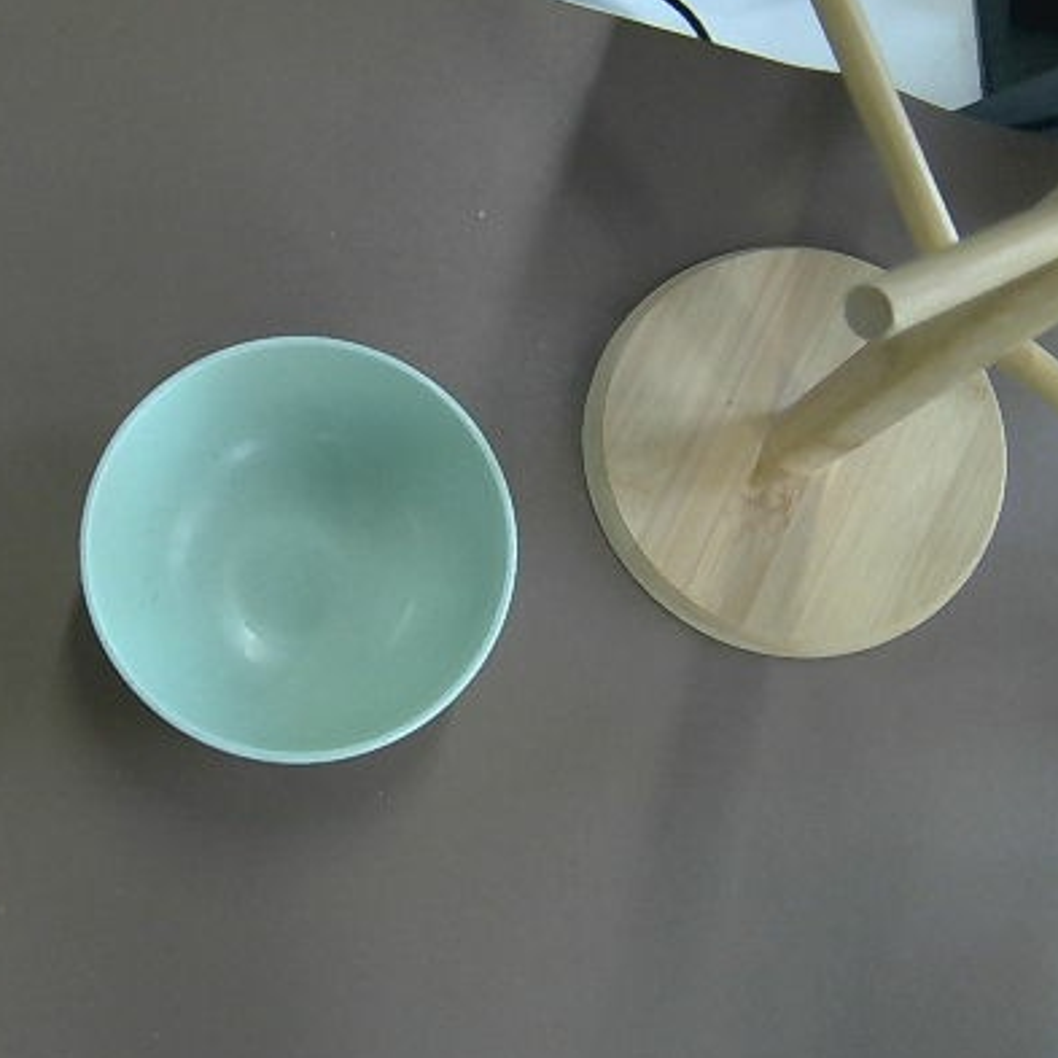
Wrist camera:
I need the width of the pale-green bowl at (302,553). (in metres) About 0.133 metres
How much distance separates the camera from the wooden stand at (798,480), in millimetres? About 437 millimetres
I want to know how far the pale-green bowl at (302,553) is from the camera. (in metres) About 0.429 metres
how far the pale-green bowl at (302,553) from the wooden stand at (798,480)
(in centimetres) About 17.5 centimetres
